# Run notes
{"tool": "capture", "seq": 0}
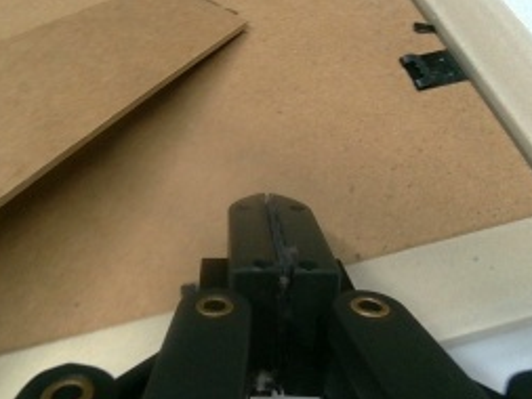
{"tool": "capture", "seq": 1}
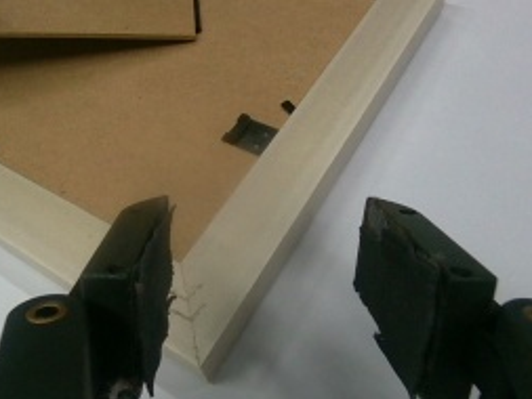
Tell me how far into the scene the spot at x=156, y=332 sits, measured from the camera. 7.9 centimeters
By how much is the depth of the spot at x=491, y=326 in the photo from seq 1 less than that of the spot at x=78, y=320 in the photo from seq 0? 4.3 centimeters
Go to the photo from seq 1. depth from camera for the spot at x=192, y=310 11.6 centimeters
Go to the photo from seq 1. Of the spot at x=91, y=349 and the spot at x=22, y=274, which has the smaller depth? the spot at x=91, y=349
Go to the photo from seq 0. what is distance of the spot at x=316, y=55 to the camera 17.8 centimeters
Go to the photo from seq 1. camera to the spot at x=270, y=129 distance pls 17.2 centimeters
